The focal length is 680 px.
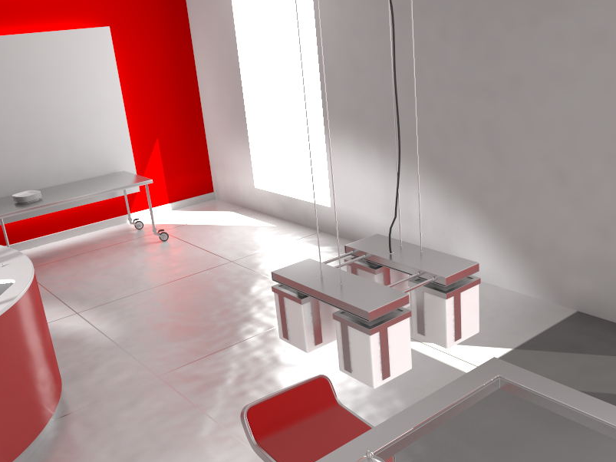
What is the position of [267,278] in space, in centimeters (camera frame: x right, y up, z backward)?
(-36, -43, -604)

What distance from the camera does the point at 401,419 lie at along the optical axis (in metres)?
2.11

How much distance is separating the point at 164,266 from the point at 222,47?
8.87 ft

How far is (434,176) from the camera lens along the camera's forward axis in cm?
566

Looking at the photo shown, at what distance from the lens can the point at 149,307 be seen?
5695mm

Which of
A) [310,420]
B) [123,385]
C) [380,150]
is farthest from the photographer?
[380,150]

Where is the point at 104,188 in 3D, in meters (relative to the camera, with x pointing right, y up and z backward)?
(-2.04, 0.42, -6.95)

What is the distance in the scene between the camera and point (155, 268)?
658 centimetres

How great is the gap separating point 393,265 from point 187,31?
7.40 metres

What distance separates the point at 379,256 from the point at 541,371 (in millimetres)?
3113

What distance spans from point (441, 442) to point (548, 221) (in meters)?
3.27

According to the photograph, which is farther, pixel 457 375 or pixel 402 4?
pixel 402 4

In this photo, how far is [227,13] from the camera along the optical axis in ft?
24.6

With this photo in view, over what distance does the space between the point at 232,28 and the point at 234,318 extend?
362cm

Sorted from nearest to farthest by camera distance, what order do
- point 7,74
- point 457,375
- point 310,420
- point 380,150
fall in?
1. point 310,420
2. point 457,375
3. point 380,150
4. point 7,74

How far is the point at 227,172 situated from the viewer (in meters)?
8.43

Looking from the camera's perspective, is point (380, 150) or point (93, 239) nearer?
point (380, 150)

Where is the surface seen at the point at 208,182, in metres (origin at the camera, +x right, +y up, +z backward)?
(-1.27, 0.62, -8.77)

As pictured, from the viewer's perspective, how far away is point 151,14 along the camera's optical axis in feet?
25.9

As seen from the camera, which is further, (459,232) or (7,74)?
(7,74)

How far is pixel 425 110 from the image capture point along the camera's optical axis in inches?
219

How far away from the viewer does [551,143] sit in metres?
4.68

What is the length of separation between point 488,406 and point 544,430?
0.65 ft
